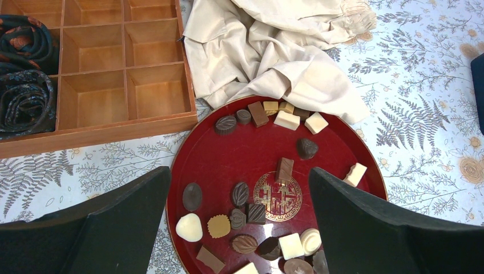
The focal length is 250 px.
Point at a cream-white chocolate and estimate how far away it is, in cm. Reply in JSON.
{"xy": [310, 236], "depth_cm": 31.8}
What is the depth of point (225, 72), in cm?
37.8
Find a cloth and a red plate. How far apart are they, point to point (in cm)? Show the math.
Cloth: at (29, 47), depth ≈ 31.6 cm
Red plate: at (219, 161), depth ≈ 35.1 cm
Difference across the image ≈ 28.8 cm
Depth difference = 35.1 - 31.6 = 3.5 cm
Distance = √(difference across the image² + depth difference²) = √(28.8² + 3.5²) = 29.0 cm
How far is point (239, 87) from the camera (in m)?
0.373
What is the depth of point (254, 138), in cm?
36.9
